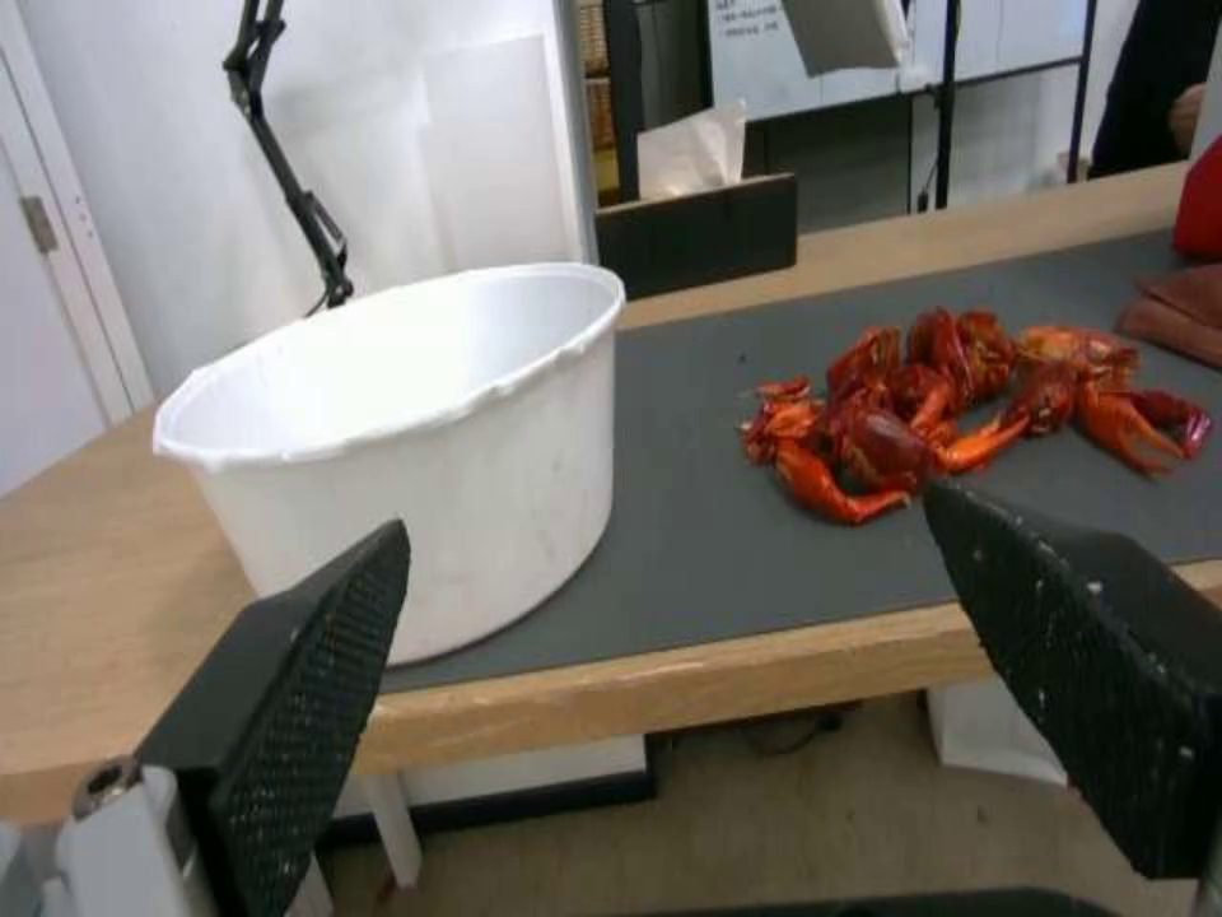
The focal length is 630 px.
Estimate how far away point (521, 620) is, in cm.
30.3
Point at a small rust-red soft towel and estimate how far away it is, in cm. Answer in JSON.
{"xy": [1178, 313], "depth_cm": 42.6}
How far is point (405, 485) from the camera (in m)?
0.250
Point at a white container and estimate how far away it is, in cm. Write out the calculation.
Pixel: (472, 450)
Edges: (231, 540), (613, 395)
Apparent size = sqrt((613 - 231)^2 + (540 - 395)^2) = 409 px
True size ≈ 17.9 cm
Distance from the camera = focal length * true size / apparent size = 630 * 17.9 / 409 = 27.6 cm
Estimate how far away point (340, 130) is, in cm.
81.7
